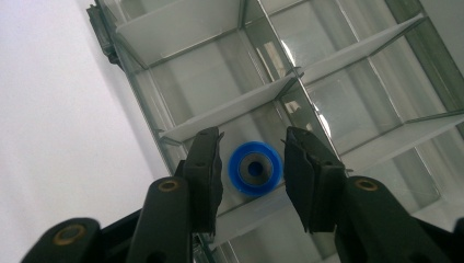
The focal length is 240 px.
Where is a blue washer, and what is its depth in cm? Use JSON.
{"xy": [253, 147], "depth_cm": 11.7}
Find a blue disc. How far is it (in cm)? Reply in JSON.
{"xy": [255, 162], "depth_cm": 11.9}
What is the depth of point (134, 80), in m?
0.099
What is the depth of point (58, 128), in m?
0.134
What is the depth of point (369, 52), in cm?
13.0
